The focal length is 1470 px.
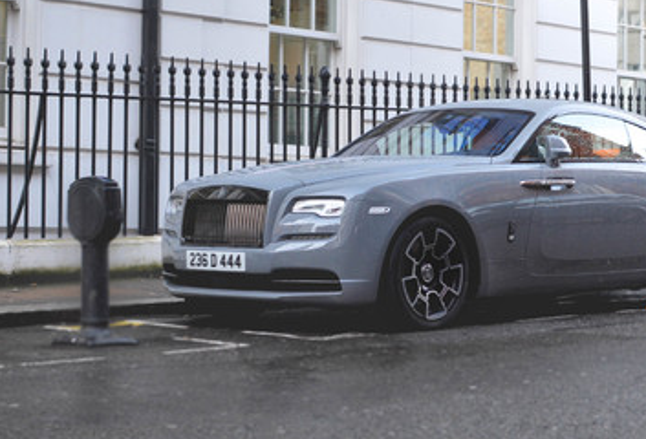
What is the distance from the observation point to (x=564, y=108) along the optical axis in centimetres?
1031

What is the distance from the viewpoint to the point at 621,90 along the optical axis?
19.1m

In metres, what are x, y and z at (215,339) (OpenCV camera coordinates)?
(-0.65, 0.73, 8.95)

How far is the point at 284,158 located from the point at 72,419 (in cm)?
872

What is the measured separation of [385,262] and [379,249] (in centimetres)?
12

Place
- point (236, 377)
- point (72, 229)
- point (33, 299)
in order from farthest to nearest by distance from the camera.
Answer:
point (33, 299)
point (72, 229)
point (236, 377)

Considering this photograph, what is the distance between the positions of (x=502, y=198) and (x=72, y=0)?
5.70m

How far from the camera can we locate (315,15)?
15.9 metres

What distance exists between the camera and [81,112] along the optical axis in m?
13.6

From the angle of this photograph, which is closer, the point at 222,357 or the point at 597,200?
the point at 222,357

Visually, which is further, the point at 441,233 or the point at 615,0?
the point at 615,0

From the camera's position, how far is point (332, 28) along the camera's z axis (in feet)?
52.7

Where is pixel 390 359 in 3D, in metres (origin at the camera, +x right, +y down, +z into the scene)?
(0.36, 0.74, 7.80)

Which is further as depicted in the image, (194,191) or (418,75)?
(418,75)

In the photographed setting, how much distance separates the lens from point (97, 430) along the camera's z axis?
19.0 ft

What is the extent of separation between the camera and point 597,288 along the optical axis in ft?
33.2

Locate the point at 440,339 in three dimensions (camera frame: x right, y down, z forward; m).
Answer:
(0.70, 0.71, 8.71)

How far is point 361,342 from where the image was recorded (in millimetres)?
8582

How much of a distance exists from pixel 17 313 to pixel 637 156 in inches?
178

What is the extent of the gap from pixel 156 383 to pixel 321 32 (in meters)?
9.30

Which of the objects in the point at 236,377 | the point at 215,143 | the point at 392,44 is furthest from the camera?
the point at 392,44

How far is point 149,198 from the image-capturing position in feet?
44.5

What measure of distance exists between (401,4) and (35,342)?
28.3ft
